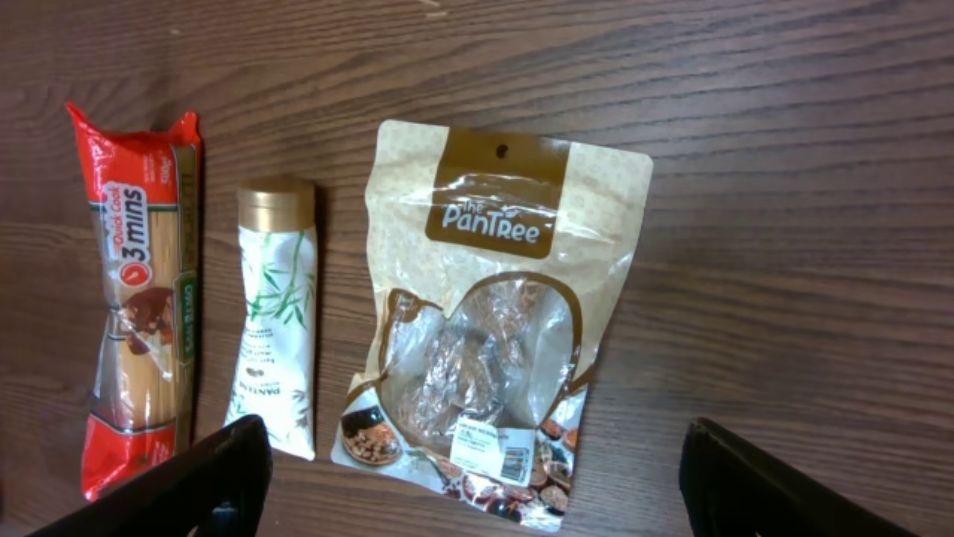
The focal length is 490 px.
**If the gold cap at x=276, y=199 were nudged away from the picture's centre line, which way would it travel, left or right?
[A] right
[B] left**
[B] left

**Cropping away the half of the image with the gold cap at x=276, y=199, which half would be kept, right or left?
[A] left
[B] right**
[B] right

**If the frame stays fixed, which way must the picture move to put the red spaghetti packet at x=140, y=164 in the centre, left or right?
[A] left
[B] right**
[B] right

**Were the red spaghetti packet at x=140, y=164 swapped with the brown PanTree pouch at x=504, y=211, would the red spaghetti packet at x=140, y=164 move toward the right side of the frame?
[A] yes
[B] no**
[A] yes

